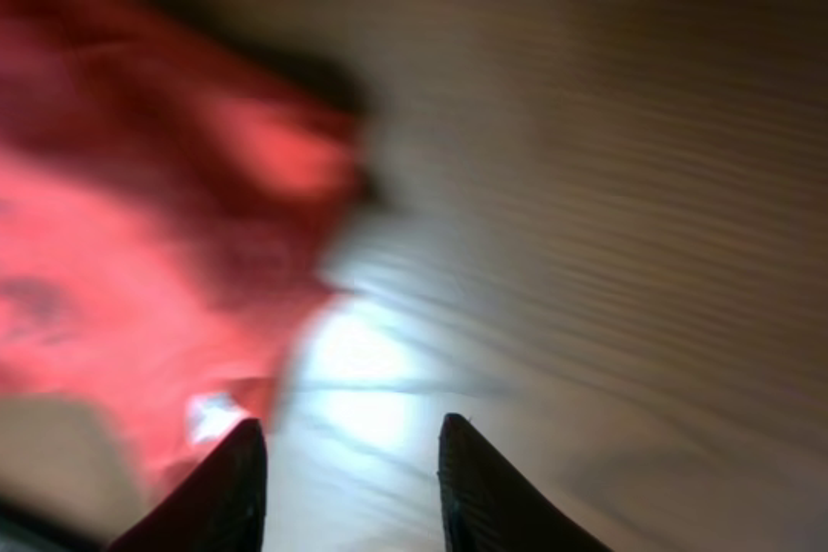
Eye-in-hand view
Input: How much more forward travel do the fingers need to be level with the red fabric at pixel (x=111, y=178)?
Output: about 116 millimeters
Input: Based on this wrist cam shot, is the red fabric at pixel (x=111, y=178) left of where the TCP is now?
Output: yes
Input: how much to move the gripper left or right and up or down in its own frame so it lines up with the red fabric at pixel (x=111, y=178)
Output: left: 92 millimeters; up: 25 millimeters
